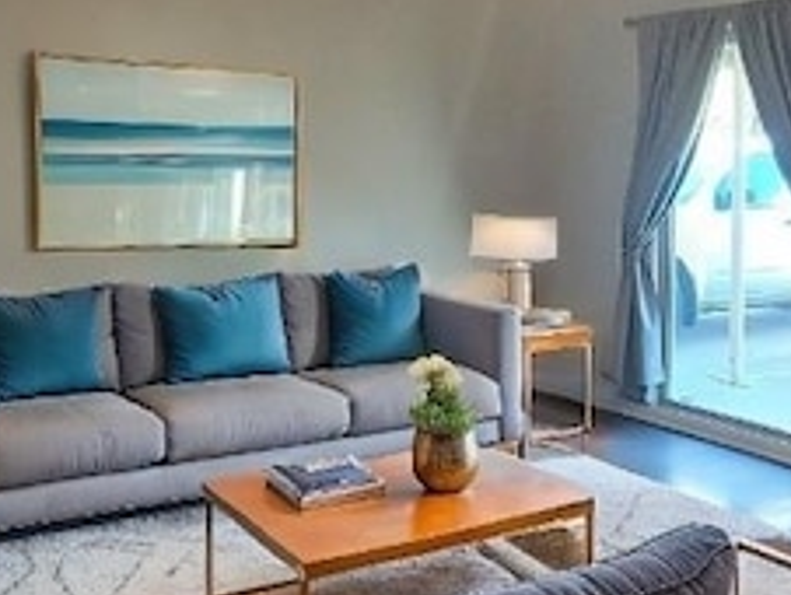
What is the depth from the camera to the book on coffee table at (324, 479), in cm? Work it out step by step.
Opposite edges: (268, 488), (378, 475)
Actual span parallel to the image plane ≈ 32.1 cm
Apparent span = √((378 − 268)² + (488 − 475)²) = 111 px
Focal length ≈ 1050 px
Depth = focal length × actual span ÷ apparent span = 1050 × 32.1 ÷ 111 = 303.6 cm
